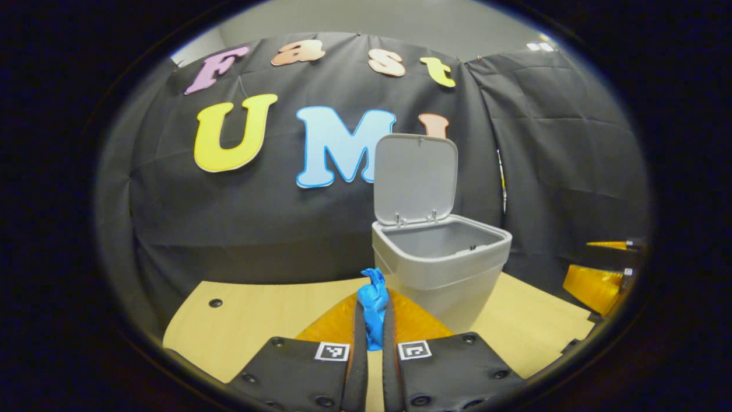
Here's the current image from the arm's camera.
* **less depth (the blue crumpled paper at (372, 290) vs the light wooden table at (250, 316)):** blue crumpled paper
* **camera proximity the point at (230, 112) vs the point at (383, 218):** point at (383, 218)
* **depth at the point at (212, 172) (centimetres):** 51.6
